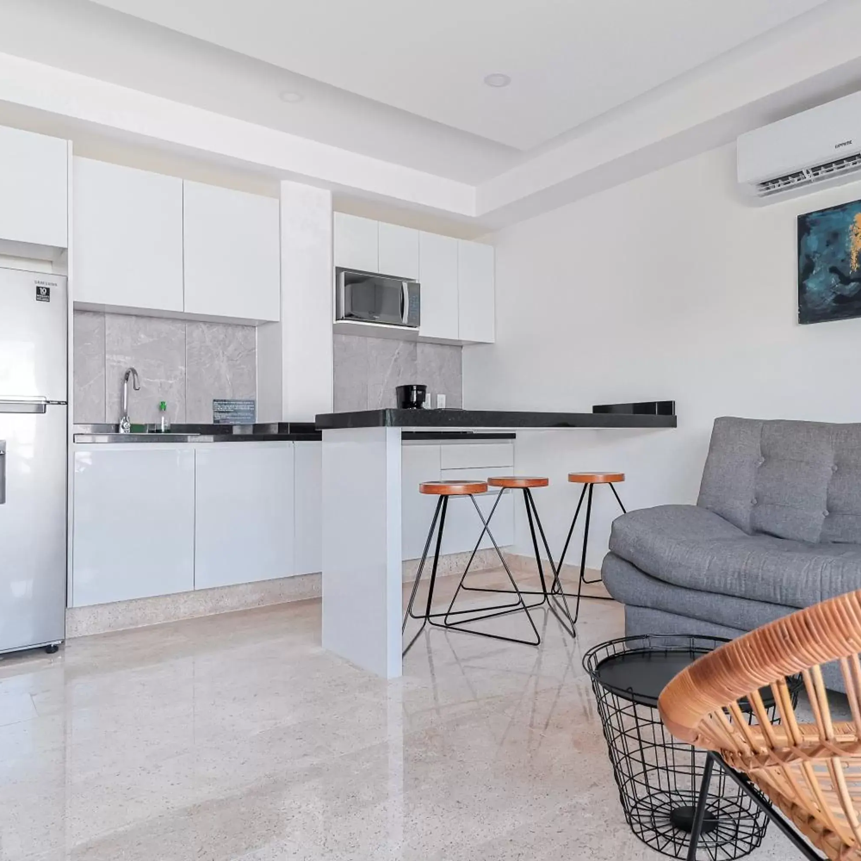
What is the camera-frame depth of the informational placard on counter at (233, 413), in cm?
445.3
